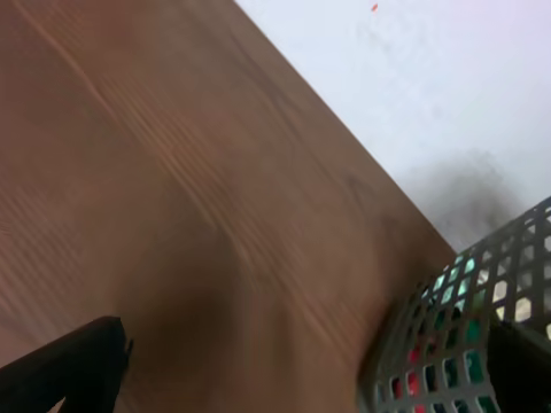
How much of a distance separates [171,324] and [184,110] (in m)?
0.261

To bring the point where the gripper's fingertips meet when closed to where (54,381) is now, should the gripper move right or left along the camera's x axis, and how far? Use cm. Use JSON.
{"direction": "left", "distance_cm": 4.9}

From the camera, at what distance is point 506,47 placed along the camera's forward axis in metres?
0.478

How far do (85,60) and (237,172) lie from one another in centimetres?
20.7

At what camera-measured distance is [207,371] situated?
1.091 feet

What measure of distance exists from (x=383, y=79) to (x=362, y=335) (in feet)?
1.300

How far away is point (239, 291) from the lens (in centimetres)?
38.9

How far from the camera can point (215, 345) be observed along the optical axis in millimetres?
348

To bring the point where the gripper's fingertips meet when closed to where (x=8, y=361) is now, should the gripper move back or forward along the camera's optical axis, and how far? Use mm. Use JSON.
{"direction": "forward", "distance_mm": 175}

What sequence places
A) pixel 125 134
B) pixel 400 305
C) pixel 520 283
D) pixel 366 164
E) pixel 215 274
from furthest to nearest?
pixel 366 164 > pixel 400 305 > pixel 125 134 > pixel 215 274 > pixel 520 283

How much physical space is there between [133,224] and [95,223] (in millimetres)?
32

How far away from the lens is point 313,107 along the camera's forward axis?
25.01 inches

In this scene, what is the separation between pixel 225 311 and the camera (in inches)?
14.55

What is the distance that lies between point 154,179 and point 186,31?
0.884 feet

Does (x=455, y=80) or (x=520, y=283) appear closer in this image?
(x=520, y=283)

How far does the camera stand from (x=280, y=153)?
0.531 metres

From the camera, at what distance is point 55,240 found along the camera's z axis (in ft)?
1.061

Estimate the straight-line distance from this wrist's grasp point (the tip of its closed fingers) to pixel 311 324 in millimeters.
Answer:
336

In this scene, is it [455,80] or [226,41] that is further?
[226,41]

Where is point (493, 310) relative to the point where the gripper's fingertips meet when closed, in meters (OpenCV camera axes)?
(0.168, 0.050, 0.190)

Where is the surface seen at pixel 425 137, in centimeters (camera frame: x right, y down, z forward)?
(24.8, -11.5, 59.6)

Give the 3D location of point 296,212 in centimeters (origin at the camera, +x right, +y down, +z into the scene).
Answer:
(2.9, 0.8, 48.9)

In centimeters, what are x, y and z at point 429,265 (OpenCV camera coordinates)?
(25.3, 9.7, 59.1)

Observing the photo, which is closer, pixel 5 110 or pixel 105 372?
pixel 105 372

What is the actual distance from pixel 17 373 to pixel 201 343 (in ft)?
0.952

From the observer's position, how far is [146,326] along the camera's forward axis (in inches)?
12.83

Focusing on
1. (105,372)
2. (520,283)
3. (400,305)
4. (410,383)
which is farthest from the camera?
(400,305)
